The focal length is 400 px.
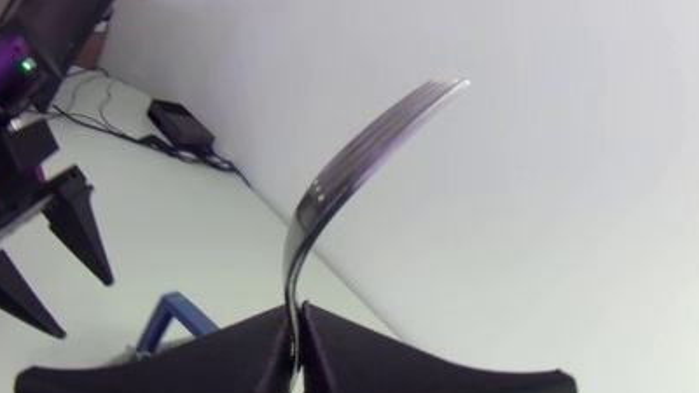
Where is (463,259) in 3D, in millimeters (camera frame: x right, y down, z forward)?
(222, 119, 737)

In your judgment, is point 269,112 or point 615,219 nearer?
point 615,219

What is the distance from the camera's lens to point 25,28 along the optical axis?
0.198 meters

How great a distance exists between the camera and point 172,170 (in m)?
0.893

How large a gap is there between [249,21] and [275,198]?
0.552 m

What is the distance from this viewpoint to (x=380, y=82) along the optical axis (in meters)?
0.846

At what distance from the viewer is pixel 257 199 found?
1002 mm

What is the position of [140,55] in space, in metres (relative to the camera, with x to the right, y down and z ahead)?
(-0.896, -0.634, 1.490)

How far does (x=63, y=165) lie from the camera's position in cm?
65.5

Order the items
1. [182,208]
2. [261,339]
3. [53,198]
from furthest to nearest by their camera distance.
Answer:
1. [182,208]
2. [53,198]
3. [261,339]

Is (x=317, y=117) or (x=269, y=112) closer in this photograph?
(x=317, y=117)

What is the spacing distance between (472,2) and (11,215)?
0.833m

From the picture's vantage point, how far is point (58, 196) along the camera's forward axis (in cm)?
25.2

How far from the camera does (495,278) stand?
700 mm

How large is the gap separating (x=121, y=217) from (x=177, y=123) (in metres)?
0.467

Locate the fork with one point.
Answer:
(345, 177)

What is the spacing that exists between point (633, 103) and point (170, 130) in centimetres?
110.4

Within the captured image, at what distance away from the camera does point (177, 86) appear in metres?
1.288
